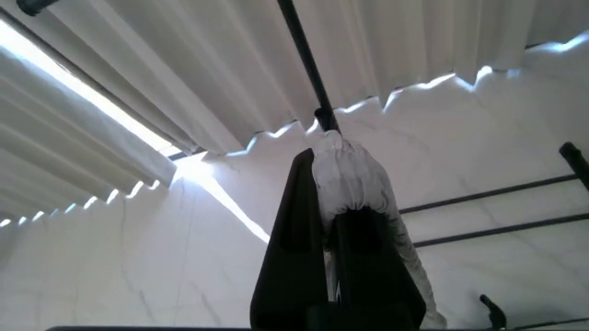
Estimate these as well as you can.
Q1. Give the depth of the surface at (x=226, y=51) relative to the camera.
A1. roughly 1.30 m

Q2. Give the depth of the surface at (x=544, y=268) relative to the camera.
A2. roughly 0.97 m

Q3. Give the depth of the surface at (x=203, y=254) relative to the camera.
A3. roughly 1.50 m

